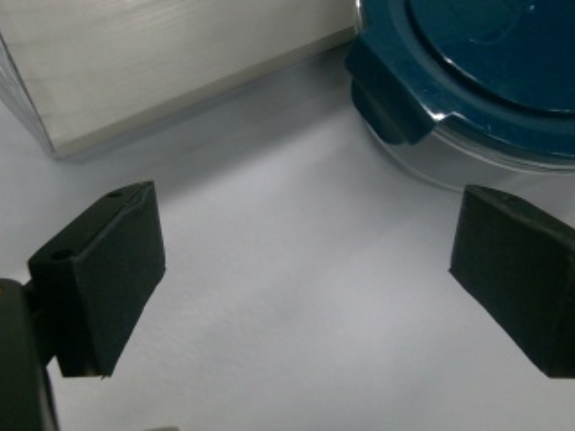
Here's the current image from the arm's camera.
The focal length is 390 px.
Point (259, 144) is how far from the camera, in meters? 0.211 m or so.
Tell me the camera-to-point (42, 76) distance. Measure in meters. Roughly 0.194 m.
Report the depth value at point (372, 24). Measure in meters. That's 0.155 m.
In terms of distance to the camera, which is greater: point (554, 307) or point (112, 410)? I'd go with point (112, 410).
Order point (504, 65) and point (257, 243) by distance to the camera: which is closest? Point (504, 65) is closest.
